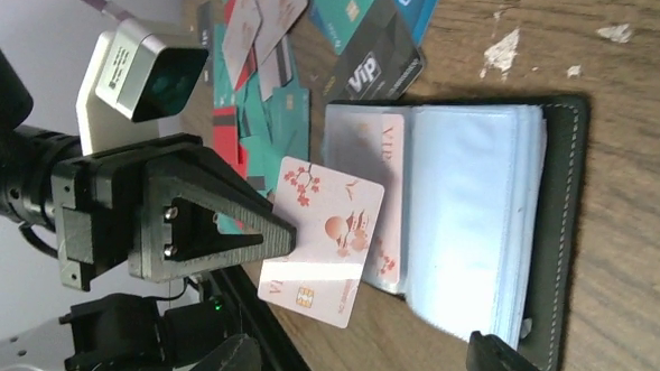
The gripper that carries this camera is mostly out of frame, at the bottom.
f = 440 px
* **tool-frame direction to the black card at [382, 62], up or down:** up
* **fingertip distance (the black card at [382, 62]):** 17 cm
